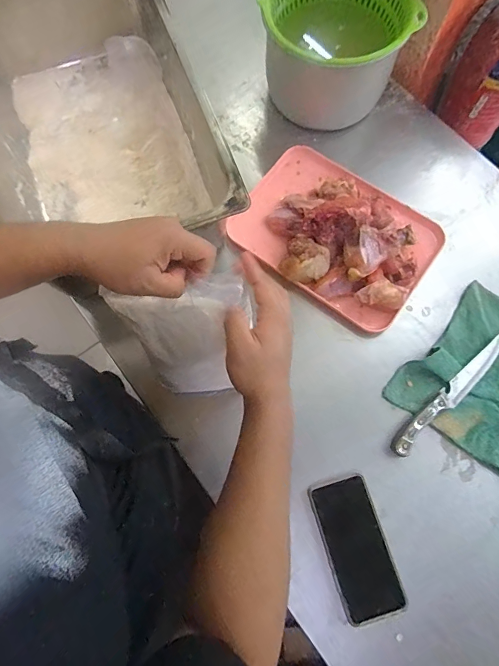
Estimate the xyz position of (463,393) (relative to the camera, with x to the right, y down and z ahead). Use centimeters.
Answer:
(30.4, 8.5, 56.1)

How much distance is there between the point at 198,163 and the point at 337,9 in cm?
34.4

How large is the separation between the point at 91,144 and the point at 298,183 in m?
0.36

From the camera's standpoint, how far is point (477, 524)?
53.3 cm

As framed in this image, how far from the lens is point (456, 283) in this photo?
62.6 cm

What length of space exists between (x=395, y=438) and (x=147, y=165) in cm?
59.0

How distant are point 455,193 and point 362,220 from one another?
20.1 centimetres

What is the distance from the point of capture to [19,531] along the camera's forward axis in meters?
0.21

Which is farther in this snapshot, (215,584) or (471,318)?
(471,318)

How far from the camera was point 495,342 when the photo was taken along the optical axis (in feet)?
1.90

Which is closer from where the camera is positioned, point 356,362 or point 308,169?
point 356,362

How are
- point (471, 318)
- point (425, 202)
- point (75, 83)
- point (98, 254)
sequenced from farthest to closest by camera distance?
point (75, 83), point (425, 202), point (471, 318), point (98, 254)

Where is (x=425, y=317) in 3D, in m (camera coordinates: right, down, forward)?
(0.273, -0.024, 0.611)

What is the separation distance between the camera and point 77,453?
29.7 cm

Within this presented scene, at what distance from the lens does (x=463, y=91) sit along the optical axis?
685 mm

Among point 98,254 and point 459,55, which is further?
point 459,55

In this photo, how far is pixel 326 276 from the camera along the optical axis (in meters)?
0.59

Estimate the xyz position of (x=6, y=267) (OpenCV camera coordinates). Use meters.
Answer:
(-0.206, -0.056, 0.328)

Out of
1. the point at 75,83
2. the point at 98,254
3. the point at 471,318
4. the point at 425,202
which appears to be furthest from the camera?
the point at 75,83

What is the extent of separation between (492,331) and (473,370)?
0.07 metres

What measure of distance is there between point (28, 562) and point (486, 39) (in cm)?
86.6

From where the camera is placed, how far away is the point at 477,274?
24.58 inches

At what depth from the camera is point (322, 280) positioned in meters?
0.59
